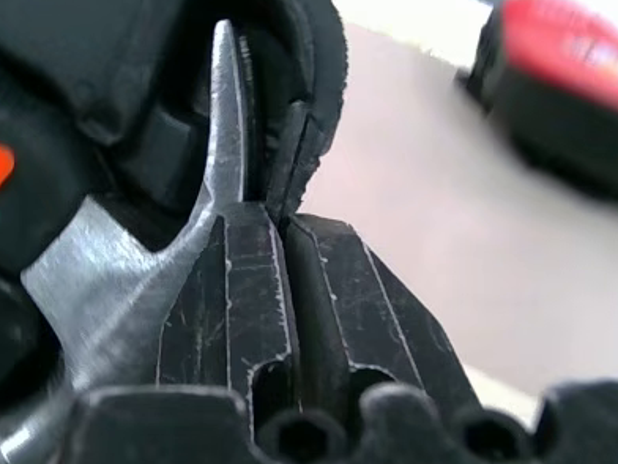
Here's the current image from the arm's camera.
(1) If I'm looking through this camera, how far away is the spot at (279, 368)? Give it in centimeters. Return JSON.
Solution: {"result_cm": 7.0}
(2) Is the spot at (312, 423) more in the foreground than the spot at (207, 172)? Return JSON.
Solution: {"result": true}
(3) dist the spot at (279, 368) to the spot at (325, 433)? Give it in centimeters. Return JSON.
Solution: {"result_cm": 0.8}
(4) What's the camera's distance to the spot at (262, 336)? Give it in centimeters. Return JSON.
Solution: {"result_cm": 7.2}
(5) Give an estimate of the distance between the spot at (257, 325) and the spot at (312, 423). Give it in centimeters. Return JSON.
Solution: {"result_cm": 1.3}
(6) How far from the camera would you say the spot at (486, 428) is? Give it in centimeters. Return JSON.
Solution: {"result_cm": 6.5}
